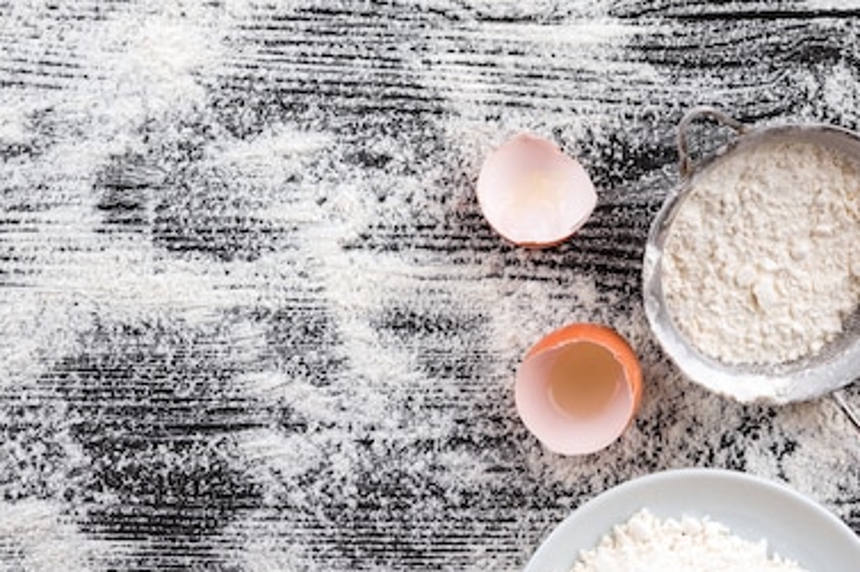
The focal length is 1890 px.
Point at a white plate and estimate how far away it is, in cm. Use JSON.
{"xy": [785, 538], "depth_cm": 68.8}
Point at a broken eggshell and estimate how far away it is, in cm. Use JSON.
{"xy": [578, 388], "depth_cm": 69.8}
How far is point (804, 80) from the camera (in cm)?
71.3
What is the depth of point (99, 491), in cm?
71.9
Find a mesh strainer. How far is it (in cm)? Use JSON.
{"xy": [854, 336], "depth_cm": 68.7}
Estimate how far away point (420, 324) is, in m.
0.71
